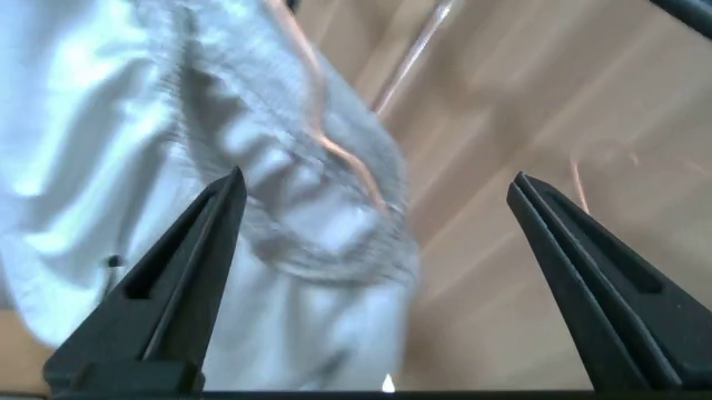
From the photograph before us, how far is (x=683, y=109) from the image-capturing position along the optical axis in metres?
0.468

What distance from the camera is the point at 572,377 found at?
0.747m

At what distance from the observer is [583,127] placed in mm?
543

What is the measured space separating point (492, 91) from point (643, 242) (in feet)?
1.121

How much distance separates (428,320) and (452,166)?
0.433m

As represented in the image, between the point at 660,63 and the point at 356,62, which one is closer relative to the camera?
the point at 660,63

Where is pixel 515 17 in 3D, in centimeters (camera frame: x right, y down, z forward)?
(24.0, -27.2, 52.6)

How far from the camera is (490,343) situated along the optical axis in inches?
32.58

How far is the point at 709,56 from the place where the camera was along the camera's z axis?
43.6 centimetres

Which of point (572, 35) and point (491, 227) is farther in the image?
point (491, 227)

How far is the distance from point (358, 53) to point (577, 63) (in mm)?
369

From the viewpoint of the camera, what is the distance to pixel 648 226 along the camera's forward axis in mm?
551

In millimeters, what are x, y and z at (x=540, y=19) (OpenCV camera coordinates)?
(268, -261, 511)

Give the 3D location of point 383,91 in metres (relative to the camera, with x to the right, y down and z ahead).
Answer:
(0.058, -0.214, 0.703)

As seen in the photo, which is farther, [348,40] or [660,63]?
[348,40]

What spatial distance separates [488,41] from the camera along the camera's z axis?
1.835 feet

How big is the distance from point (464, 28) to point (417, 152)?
24.0cm

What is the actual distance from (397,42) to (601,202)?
435 mm

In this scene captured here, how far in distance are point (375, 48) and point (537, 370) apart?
0.768 metres

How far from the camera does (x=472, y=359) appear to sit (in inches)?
34.62

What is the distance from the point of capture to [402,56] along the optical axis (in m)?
0.647
